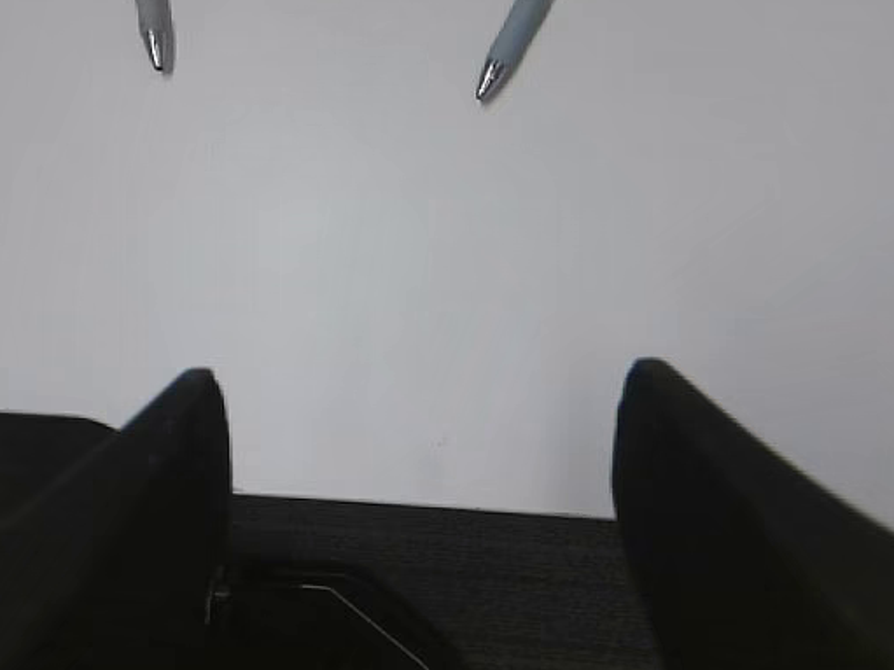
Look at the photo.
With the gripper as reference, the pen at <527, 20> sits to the right.
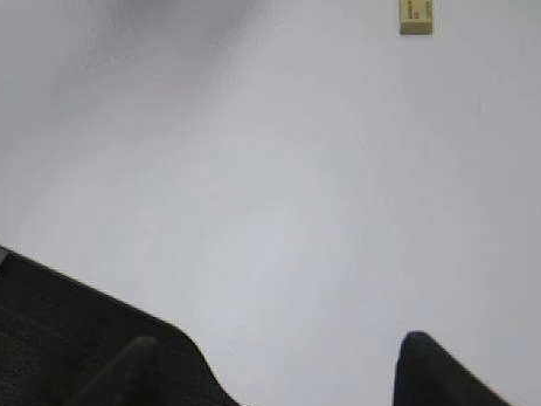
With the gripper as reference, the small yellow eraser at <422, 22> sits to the right.
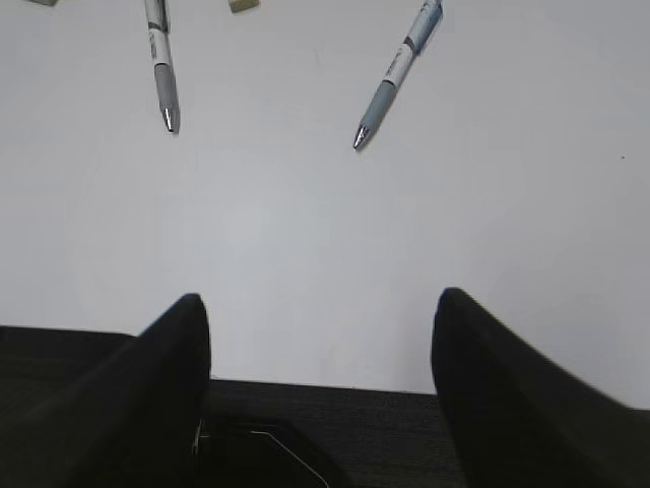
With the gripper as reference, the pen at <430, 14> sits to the right.
